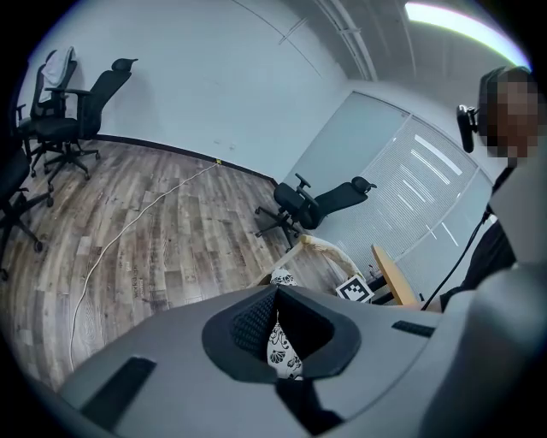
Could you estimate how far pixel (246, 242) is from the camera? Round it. Estimated at 1.17 metres.
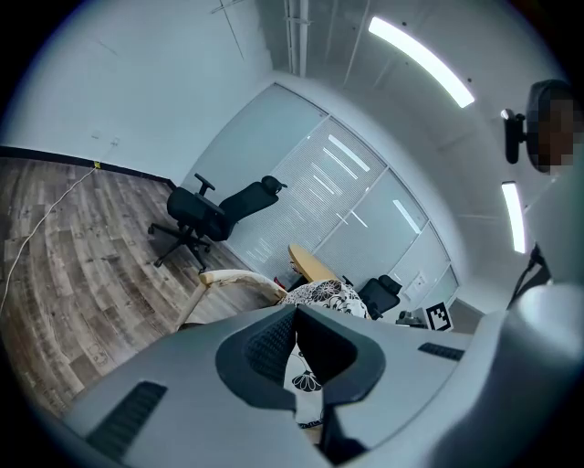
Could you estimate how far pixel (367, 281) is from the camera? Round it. Estimated at 1.82 metres.
